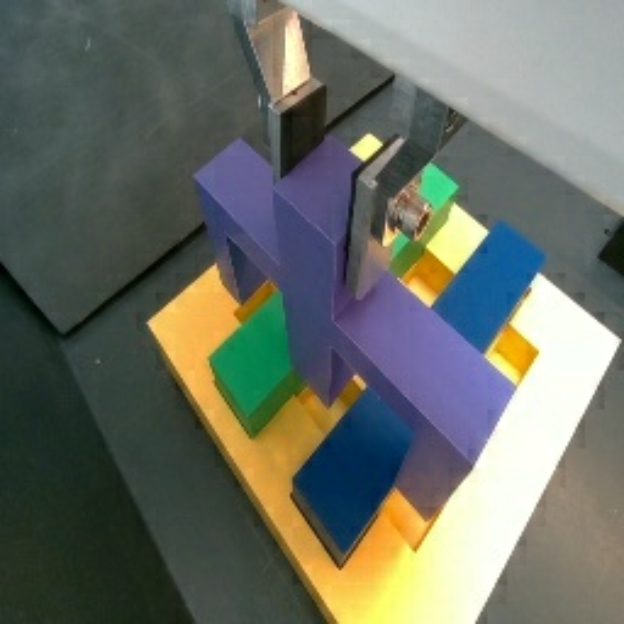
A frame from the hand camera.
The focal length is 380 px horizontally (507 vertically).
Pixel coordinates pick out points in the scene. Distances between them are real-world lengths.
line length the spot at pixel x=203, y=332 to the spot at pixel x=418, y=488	15 centimeters.
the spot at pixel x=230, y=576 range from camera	24 centimeters.
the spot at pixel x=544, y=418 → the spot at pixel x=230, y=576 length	21 centimeters.
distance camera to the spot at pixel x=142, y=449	28 centimeters.
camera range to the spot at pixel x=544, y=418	23 centimeters.
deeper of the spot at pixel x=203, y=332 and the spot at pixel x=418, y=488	The spot at pixel x=203, y=332.
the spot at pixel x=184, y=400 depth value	29 centimeters.
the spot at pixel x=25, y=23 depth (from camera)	29 centimeters.
